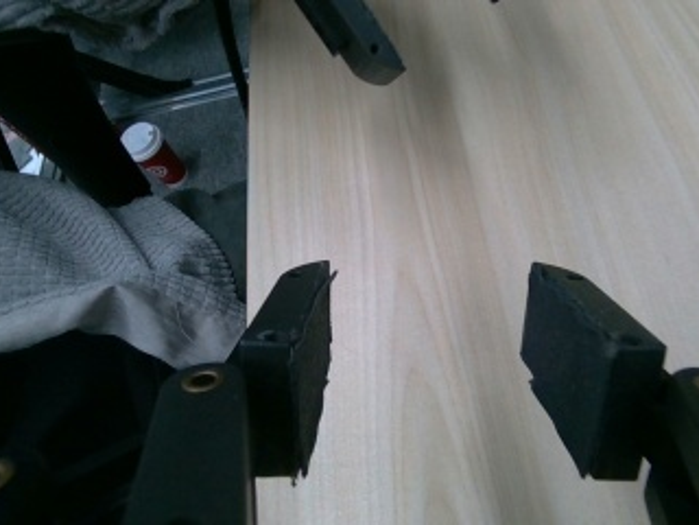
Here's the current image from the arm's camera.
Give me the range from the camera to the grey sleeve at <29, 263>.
0.302 meters
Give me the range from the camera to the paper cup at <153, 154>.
0.990 meters
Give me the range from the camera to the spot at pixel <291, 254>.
0.219 meters
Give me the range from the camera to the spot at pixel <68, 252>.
0.326 meters
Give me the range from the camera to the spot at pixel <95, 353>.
0.271 meters
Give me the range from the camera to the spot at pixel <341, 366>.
0.191 meters
